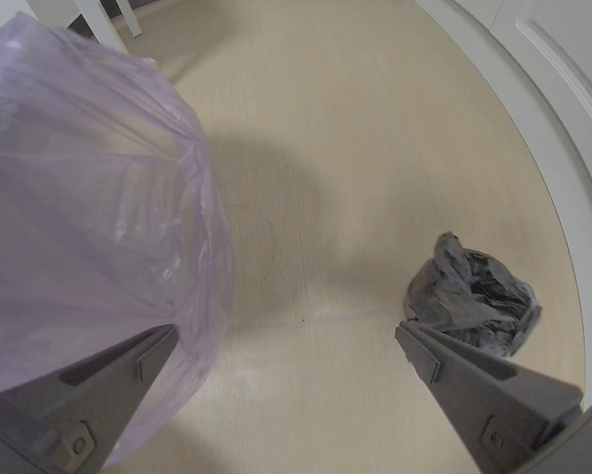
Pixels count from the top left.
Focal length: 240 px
Operator: Pick the nearer of the surface at (x=372, y=405) and the surface at (x=382, y=203).
Robot: surface at (x=372, y=405)
Operator: Is the surface at (x=263, y=294) located more distant from the camera compared to the surface at (x=366, y=164)? Return a boolean.
Robot: False
Operator: From the camera, how far is the surface at (x=391, y=359) (cm)? Roughly is fine. Number only.
Robot: 22
Operator: How much more distant from the viewpoint is the surface at (x=364, y=123) than the surface at (x=331, y=325) (cm)? Roughly is fine. Number only.
Robot: 7
Operator: Give an estimate of the distance between the surface at (x=331, y=325) and the surface at (x=382, y=203). I need it in cm. Roughly is fine. Number only.
Robot: 15
Operator: Please give distance of the surface at (x=391, y=359) from the surface at (x=366, y=164). I need it in cm. Roughly is fine. Number only.
Robot: 23
